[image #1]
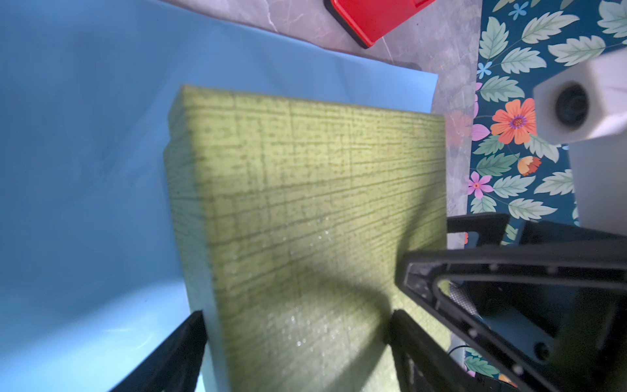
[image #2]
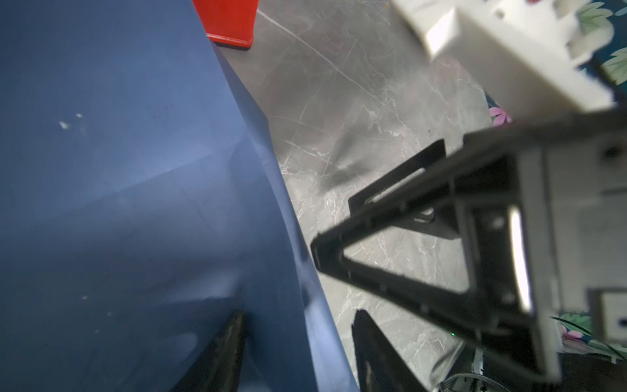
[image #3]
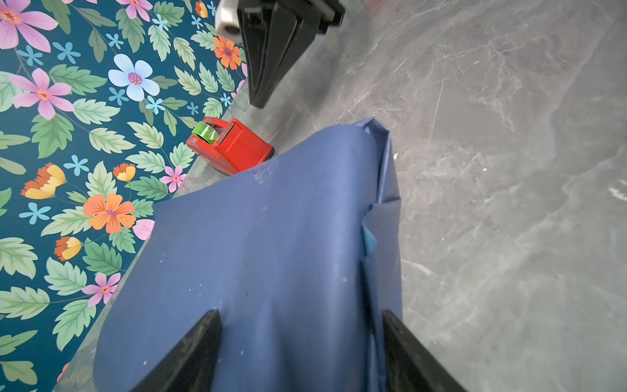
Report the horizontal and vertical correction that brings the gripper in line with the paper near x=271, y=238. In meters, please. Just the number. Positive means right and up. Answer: (-0.013, 0.025)
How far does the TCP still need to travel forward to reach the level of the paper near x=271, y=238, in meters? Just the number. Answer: 0.024
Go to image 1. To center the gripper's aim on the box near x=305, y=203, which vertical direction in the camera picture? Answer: up
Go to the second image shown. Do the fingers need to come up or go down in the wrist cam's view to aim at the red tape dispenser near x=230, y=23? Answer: up
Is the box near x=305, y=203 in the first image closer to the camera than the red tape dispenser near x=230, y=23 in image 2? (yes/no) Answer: yes
